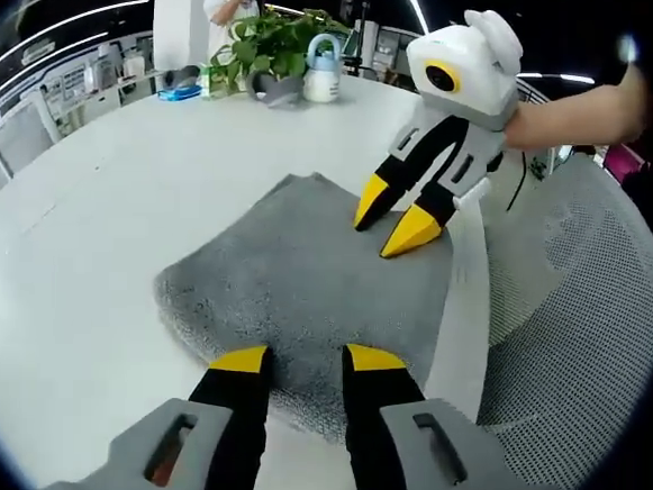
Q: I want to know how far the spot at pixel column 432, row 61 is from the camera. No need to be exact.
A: 11 cm
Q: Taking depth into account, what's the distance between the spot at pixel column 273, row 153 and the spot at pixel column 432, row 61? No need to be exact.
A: 26 cm
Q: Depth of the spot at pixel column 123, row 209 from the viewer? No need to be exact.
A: 20 cm
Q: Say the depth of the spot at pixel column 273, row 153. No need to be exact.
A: 33 cm
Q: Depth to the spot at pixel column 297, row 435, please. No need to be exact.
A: 11 cm
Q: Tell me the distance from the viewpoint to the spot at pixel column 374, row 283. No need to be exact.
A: 16 cm
